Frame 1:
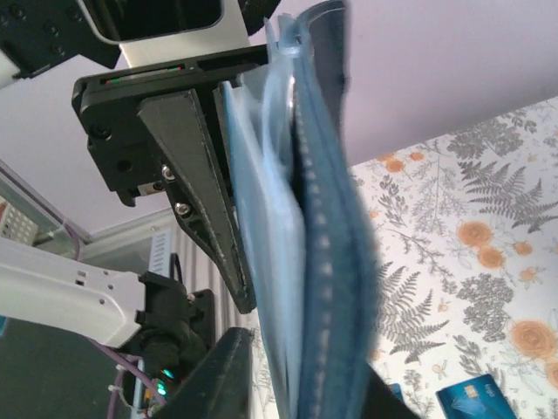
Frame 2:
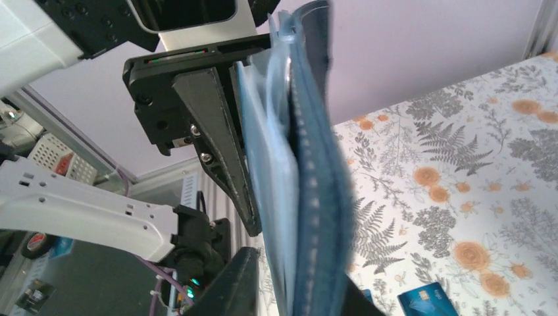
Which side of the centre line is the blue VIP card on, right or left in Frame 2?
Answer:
Right
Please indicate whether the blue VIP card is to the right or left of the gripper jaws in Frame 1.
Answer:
Right
